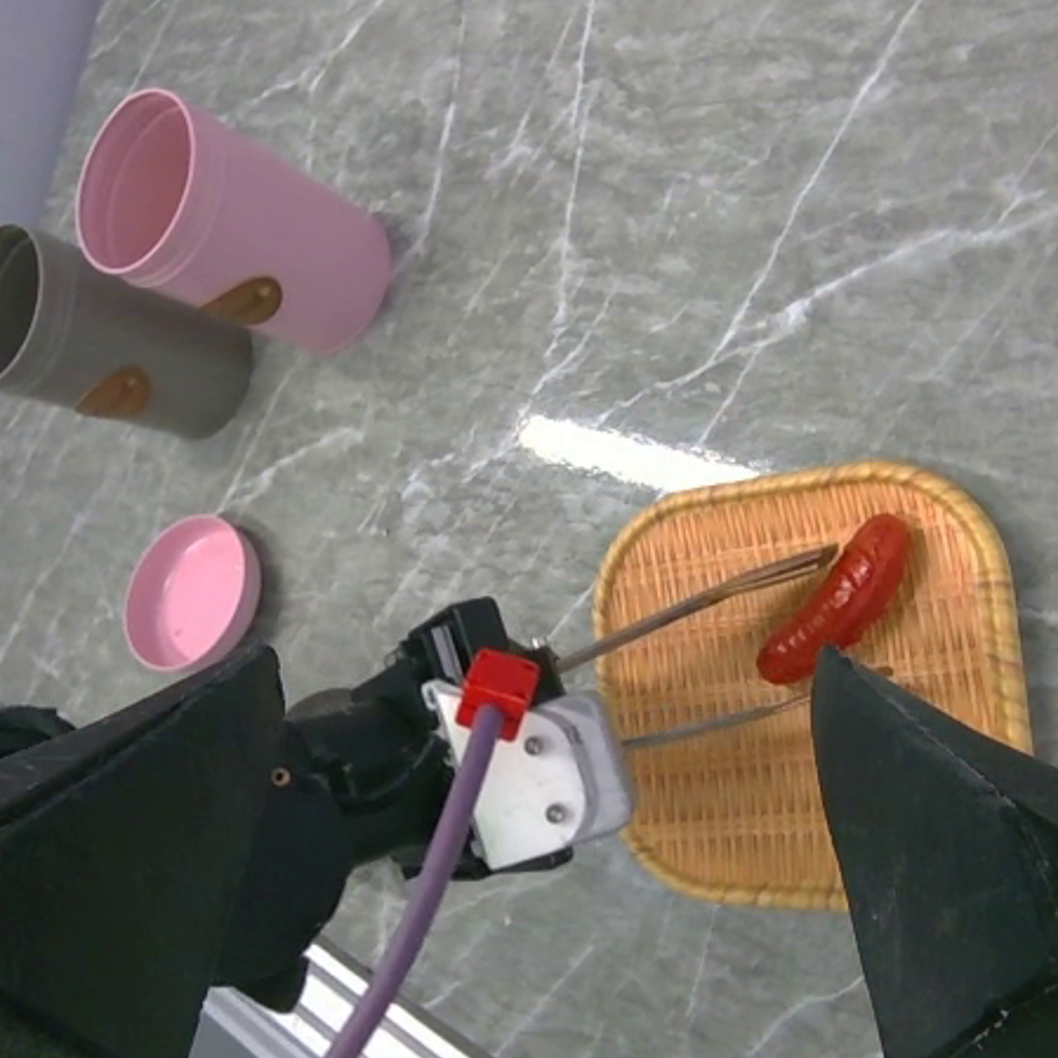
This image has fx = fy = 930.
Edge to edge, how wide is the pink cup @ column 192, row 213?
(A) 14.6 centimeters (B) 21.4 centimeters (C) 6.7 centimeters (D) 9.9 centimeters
D
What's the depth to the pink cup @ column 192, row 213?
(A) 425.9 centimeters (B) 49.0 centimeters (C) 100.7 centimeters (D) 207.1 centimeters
B
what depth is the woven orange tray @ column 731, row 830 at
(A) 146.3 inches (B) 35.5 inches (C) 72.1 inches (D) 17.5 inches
D
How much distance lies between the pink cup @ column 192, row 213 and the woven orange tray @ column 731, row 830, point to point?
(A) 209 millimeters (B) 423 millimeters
B
